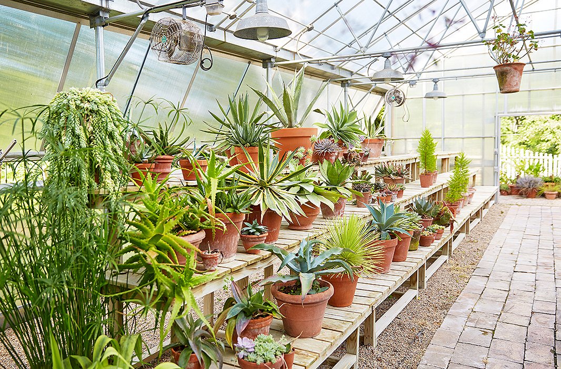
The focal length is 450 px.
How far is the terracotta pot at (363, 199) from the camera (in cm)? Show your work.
Endpoints: (354, 196), (371, 196)
True size ≈ 15.9 cm
Size in the image = 371 − 354 = 17 px
Depth = focal length × true size / size in the image = 450 × 15.9 / 17 = 420.9 cm
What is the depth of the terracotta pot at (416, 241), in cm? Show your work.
Endpoints: (417, 229), (413, 251)
True size ≈ 21.0 cm
Size in the image = √((417 − 413)² + (251 − 229)²) = 22 px
Depth = focal length × true size / size in the image = 450 × 21.0 / 22 = 429.5 cm
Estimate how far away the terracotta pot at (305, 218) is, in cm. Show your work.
Endpoints: (290, 213), (319, 213)
True size ≈ 19.1 cm
Size in the image = 319 − 290 = 29 px
Depth = focal length × true size / size in the image = 450 × 19.1 / 29 = 296.4 cm
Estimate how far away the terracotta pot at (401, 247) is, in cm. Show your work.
Endpoints: (404, 233), (399, 261)
True size ≈ 24.5 cm
Size in the image = √((404 − 399)² + (261 − 233)²) = 28 px
Depth = focal length × true size / size in the image = 450 × 24.5 / 28 = 393.8 cm
